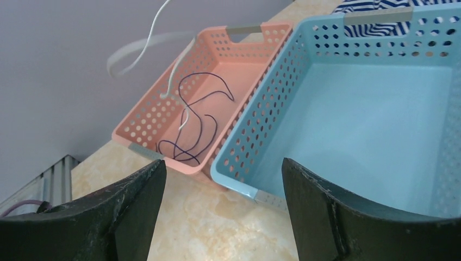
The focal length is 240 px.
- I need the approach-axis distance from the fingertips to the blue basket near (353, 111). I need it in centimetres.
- 15.4 centimetres.
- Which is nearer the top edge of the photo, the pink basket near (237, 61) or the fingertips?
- The pink basket near (237, 61).
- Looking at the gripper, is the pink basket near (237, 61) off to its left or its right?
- Right.
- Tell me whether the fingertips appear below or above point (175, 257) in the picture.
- Above.
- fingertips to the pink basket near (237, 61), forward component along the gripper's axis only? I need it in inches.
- 14.3 inches.
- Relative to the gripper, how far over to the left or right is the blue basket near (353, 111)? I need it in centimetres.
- Right 17.6 centimetres.
